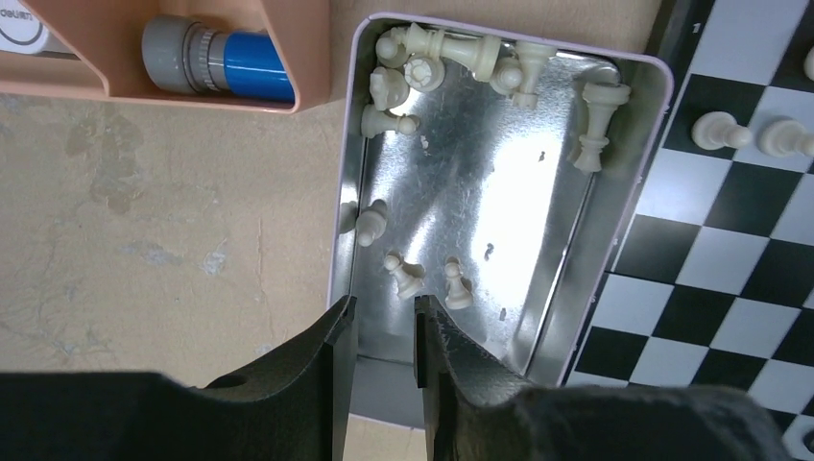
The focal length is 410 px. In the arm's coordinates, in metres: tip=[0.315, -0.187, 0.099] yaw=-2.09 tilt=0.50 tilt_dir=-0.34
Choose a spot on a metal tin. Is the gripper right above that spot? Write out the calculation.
Metal tin: at (499, 163)
Where the gripper would land: (412, 231)
Error right in the picture: about 0.044 m
Error up in the picture: about 0.038 m
Picture right, in the arm's axes = (cos(yaw), sin(yaw)) = (cos(-2.09), sin(-2.09)) = (-0.496, -0.868)
Picture up, in the arm's axes = (-sin(yaw), cos(yaw)) = (0.868, -0.496)
Move = error right * picture right + error up * picture up = 0.044 * (-0.496, -0.868) + 0.038 * (0.868, -0.496) = (0.011, -0.057) m
Target = tip + move = (0.315, -0.187) + (0.011, -0.057) = (0.326, -0.244) m
Distance to move = sqrt(0.011^2 + (-0.057)^2) = 0.058 m
Lined up (within 0.02 m)? 0.058 >= 0.02, so no
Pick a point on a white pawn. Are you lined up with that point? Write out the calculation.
White pawn: at (408, 286)
Where the gripper would land: (412, 231)
Error right in the picture: about -0.001 m
Error up in the picture: about -0.027 m
Picture right, in the arm's axes = (cos(yaw), sin(yaw)) = (cos(-2.09), sin(-2.09)) = (-0.496, -0.868)
Picture up, in the arm's axes = (-sin(yaw), cos(yaw)) = (0.868, -0.496)
Move = error right * picture right + error up * picture up = -0.001 * (-0.496, -0.868) + (-0.027) * (0.868, -0.496) = (-0.023, 0.014) m
Target = tip + move = (0.315, -0.187) + (-0.023, 0.014) = (0.292, -0.173) m
Distance to move = sqrt((-0.023)^2 + 0.014^2) = 0.027 m
Lined up (within 0.02 m)? 0.027 >= 0.02, so no
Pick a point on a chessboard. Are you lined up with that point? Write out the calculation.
Chessboard: at (740, 250)
Where the gripper would land: (412, 231)
Error right in the picture: about 0.159 m
Error up in the picture: about 0.001 m
Picture right, in the arm's axes = (cos(yaw), sin(yaw)) = (cos(-2.09), sin(-2.09)) = (-0.496, -0.868)
Picture up, in the arm's axes = (-sin(yaw), cos(yaw)) = (0.868, -0.496)
Move = error right * picture right + error up * picture up = 0.159 * (-0.496, -0.868) + 0.001 * (0.868, -0.496) = (-0.078, -0.139) m
Target = tip + move = (0.315, -0.187) + (-0.078, -0.139) = (0.237, -0.326) m
Distance to move = sqrt((-0.078)^2 + (-0.139)^2) = 0.159 m
Lined up (within 0.02 m)? 0.159 >= 0.02, so no
